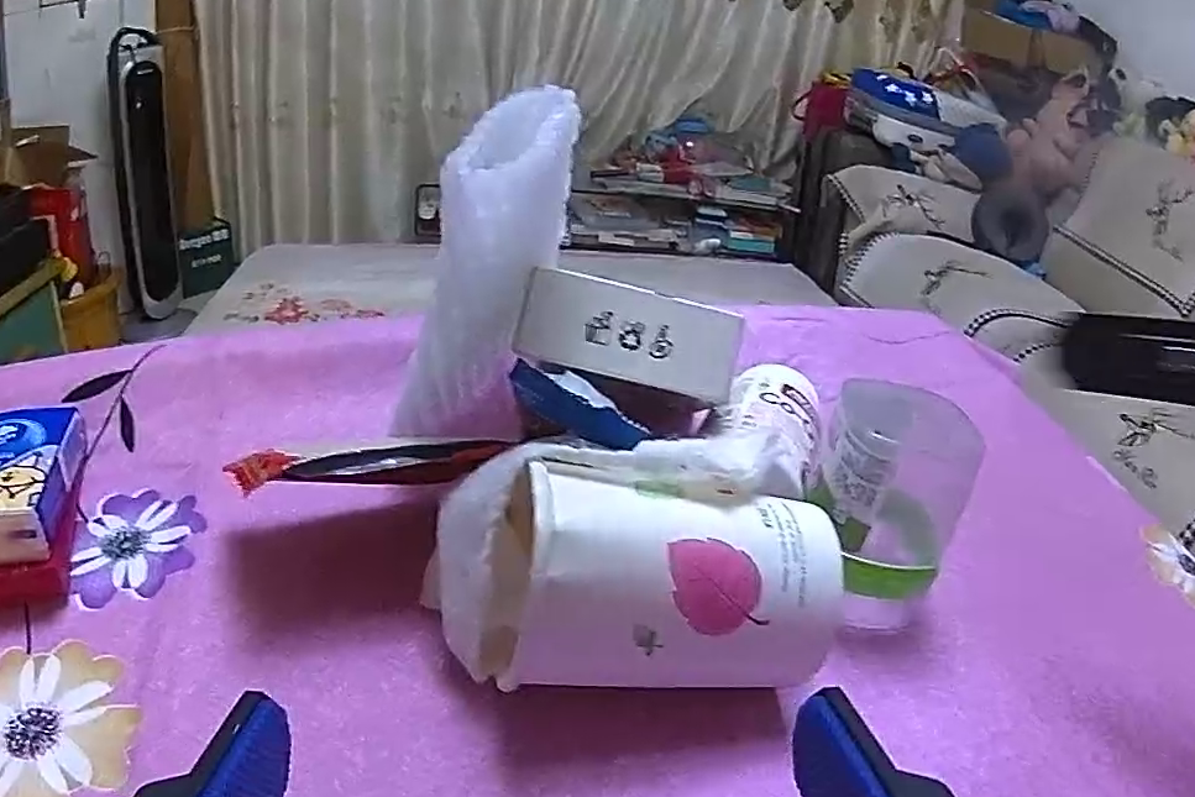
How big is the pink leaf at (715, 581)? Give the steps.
True span ≈ 2.4 cm
Opposite edges: (711, 539), (722, 636)
Apparent span = √((722 − 711)² + (636 − 539)²) = 98 px
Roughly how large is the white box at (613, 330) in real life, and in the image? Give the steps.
True span ≈ 7.1 cm
Opposite edges: (523, 308), (736, 362)
Apparent span = √((736 − 523)² + (362 − 308)²) = 220 px
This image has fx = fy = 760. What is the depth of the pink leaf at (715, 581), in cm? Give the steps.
Distance = focal length × true span / apparent span = 760 × 2.4 / 98 = 18.6 cm
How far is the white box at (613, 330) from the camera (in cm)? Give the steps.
Distance = focal length × true span / apparent span = 760 × 7.1 / 220 = 24.5 cm
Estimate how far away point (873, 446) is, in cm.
20.8
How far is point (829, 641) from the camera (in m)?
0.19
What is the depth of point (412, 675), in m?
0.21
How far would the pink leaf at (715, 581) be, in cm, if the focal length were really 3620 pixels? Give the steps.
Distance = focal length × true span / apparent span = 3620 × 2.4 / 98 = 88.7 cm
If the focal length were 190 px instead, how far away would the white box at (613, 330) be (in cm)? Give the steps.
Distance = focal length × true span / apparent span = 190 × 7.1 / 220 = 6.1 cm
